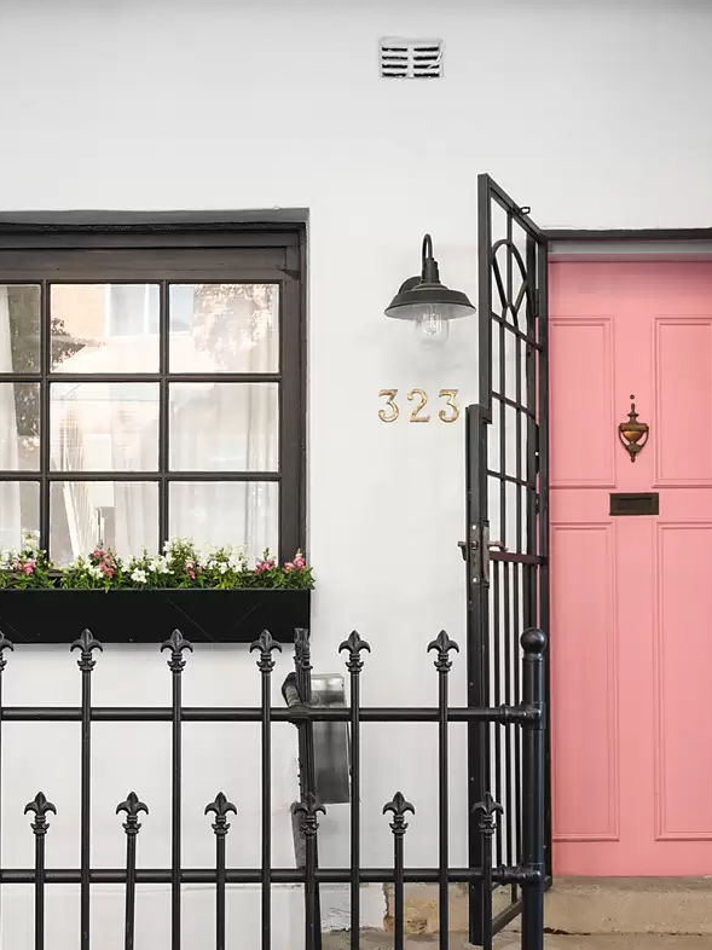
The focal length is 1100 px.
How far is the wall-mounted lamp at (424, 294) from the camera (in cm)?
356.4
